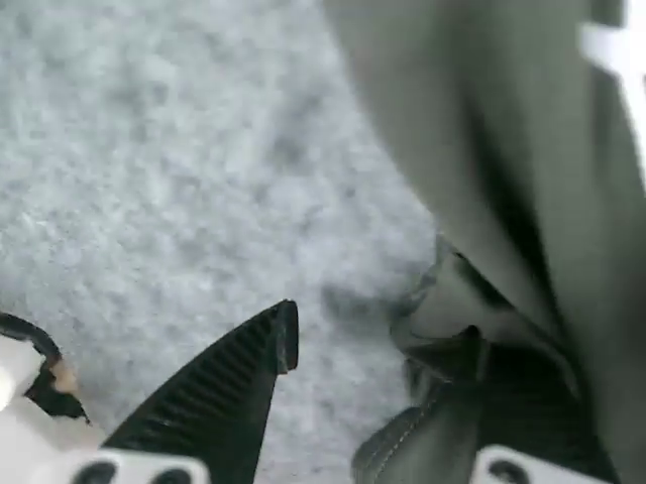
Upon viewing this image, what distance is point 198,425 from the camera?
87mm

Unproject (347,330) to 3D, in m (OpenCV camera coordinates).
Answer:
(0.004, 0.025, 0.131)

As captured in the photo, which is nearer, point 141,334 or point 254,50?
point 254,50

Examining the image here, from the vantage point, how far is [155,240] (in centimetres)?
13.0

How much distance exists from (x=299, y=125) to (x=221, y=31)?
2.4 cm

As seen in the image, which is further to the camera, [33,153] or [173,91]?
[33,153]

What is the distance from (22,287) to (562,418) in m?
0.17

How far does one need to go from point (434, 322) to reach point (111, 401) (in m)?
0.14

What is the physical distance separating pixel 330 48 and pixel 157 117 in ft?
0.15

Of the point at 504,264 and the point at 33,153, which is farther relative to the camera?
the point at 33,153

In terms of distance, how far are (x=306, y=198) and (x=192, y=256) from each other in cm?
4.2

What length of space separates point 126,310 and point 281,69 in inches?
3.92

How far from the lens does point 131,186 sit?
0.12 metres

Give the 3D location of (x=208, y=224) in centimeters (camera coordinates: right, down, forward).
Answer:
(-3.3, -0.5, 12.2)

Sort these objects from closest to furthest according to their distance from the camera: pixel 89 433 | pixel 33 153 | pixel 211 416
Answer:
pixel 211 416 → pixel 33 153 → pixel 89 433

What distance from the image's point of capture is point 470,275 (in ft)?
0.34

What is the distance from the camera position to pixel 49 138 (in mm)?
118

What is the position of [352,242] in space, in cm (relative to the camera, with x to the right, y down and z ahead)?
(0.5, 0.0, 11.4)

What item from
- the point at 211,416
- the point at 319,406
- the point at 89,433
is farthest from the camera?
the point at 89,433

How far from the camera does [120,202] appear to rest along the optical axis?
0.410 feet

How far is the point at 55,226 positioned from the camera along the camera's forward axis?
137mm

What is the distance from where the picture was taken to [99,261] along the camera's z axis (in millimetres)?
141

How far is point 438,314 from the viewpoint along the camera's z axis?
113 millimetres
